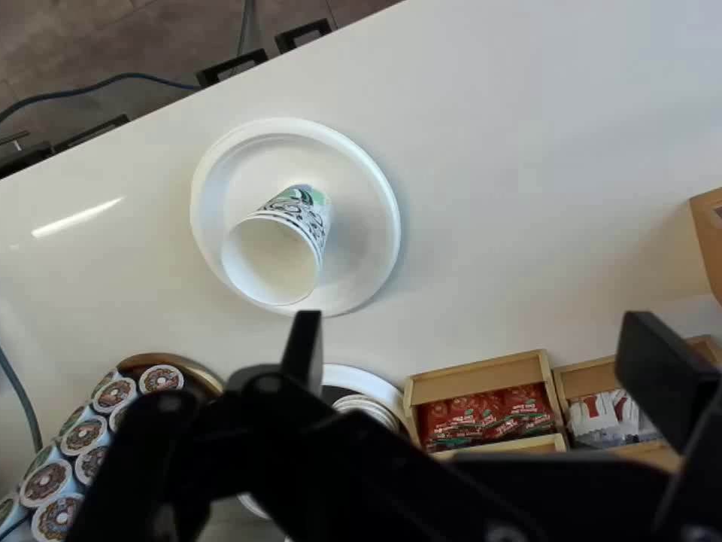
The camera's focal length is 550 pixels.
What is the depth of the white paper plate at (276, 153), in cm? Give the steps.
Real span: about 22.3 cm
Edges: (189, 210), (400, 221)
Span in the image = sqrt((400 - 189)^2 + (221 - 210)^2) = 211 px
Distance = focal length * real span / span in the image = 550 * 22.3 / 211 = 58.1 cm
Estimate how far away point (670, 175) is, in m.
0.506
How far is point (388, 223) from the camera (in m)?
0.562
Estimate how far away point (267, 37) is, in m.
1.347
